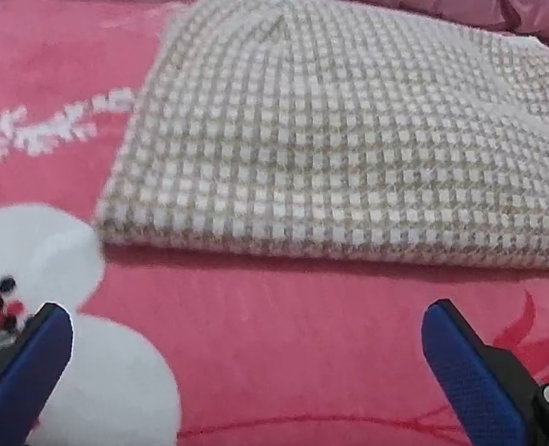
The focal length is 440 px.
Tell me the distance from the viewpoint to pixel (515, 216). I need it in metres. 0.258 metres
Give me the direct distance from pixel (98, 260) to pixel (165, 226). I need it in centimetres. 4.5 centimetres
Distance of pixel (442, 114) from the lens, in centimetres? 28.5 centimetres
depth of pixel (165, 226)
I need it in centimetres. 23.1 centimetres
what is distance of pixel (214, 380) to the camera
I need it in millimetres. 208 millimetres
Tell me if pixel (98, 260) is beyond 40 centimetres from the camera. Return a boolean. false
